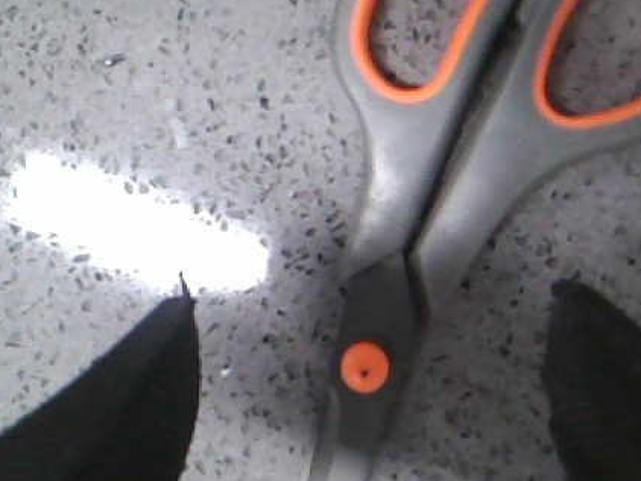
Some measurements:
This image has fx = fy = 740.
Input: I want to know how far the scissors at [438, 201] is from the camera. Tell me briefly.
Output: 15.2 centimeters.
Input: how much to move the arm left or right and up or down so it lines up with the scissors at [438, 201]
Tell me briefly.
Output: Move 1.2 centimeters right and 0.7 centimeters up to align with the scissors at [438, 201].
